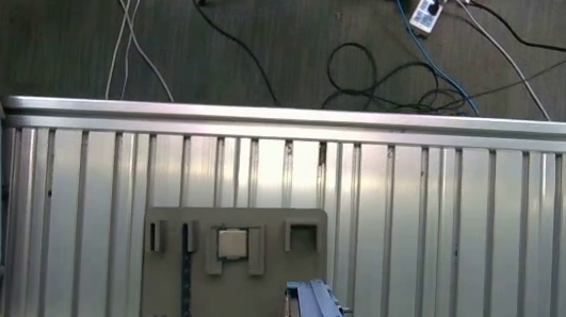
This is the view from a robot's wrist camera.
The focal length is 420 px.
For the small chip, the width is 0.032 m.
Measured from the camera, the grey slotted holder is 0.481 m away.
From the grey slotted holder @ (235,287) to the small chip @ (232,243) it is 0.052 m.
